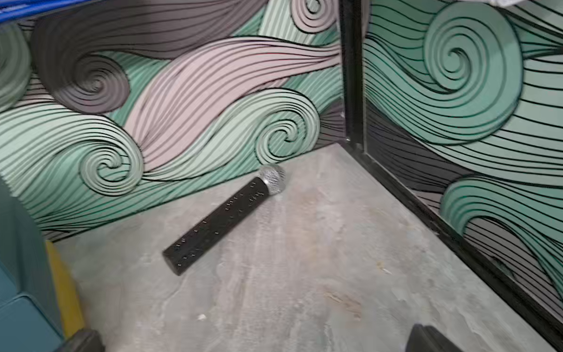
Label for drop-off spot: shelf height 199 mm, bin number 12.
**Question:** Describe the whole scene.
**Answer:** A black microphone with a silver head lies on a grey, marbled surface. Behind it are panels covered in a swirling wave pattern of green, pink, white and dark grey, with a dark frame where they meet. Part of a blue and yellow object shows at the left edge.

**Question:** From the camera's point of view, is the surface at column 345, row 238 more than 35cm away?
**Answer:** yes

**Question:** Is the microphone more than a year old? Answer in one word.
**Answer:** Unknown

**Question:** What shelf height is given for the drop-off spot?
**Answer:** 199 mm

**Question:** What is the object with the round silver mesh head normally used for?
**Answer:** Picking up voice or sound

